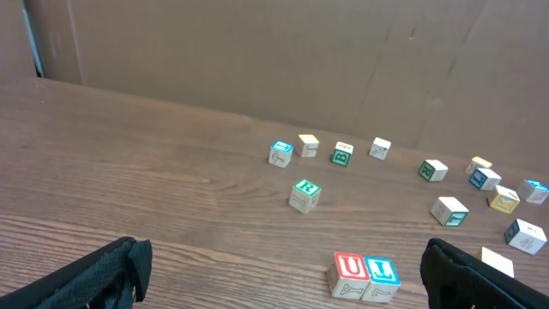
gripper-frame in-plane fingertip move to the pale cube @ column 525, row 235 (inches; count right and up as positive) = 13, -7
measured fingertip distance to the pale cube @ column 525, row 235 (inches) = 18
